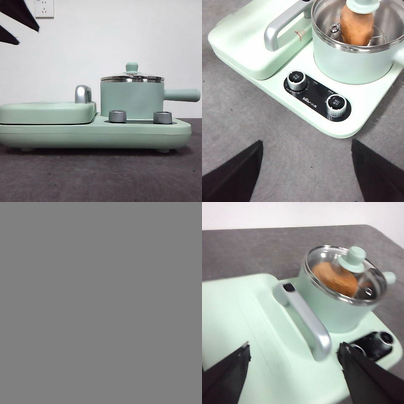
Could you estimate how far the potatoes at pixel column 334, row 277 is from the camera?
0.339 metres
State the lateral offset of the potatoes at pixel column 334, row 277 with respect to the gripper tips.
0.069 metres to the right
